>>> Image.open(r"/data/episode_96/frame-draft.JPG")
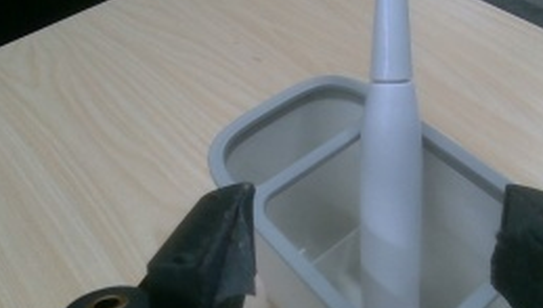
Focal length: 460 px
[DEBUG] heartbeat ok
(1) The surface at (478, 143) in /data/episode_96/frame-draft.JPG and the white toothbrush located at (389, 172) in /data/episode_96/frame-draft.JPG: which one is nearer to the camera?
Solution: Of the white toothbrush located at (389, 172) in /data/episode_96/frame-draft.JPG and the surface at (478, 143) in /data/episode_96/frame-draft.JPG, the one nearer the lens is the white toothbrush located at (389, 172) in /data/episode_96/frame-draft.JPG.
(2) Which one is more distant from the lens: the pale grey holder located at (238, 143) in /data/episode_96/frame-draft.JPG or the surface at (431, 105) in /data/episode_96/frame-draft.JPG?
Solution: Of the pale grey holder located at (238, 143) in /data/episode_96/frame-draft.JPG and the surface at (431, 105) in /data/episode_96/frame-draft.JPG, the one sitting further away is the surface at (431, 105) in /data/episode_96/frame-draft.JPG.
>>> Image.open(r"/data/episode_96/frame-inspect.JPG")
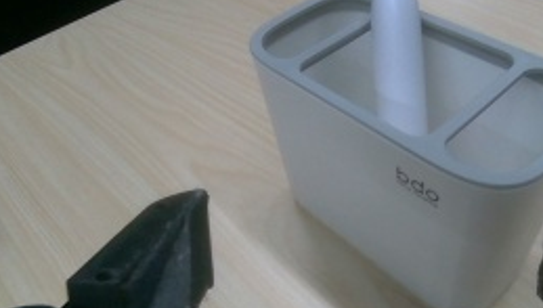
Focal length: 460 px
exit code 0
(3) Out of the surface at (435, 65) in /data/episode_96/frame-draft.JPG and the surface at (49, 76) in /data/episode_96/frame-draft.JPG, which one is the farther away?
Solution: Ranking the surface at (435, 65) in /data/episode_96/frame-draft.JPG and the surface at (49, 76) in /data/episode_96/frame-draft.JPG by depth, the farther comes out as the surface at (49, 76) in /data/episode_96/frame-draft.JPG.
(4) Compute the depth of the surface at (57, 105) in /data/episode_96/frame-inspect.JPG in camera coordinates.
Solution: The surface at (57, 105) in /data/episode_96/frame-inspect.JPG sits 16.6in from the camera.
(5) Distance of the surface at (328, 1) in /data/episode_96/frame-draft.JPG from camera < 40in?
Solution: yes
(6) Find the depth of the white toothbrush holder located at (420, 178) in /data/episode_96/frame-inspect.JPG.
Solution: The z-distance from the camera to the white toothbrush holder located at (420, 178) in /data/episode_96/frame-inspect.JPG is 6.3in.
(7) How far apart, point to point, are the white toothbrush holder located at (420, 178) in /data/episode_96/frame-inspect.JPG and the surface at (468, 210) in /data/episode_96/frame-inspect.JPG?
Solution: The distance of the white toothbrush holder located at (420, 178) in /data/episode_96/frame-inspect.JPG from the surface at (468, 210) in /data/episode_96/frame-inspect.JPG is about 0.8in.
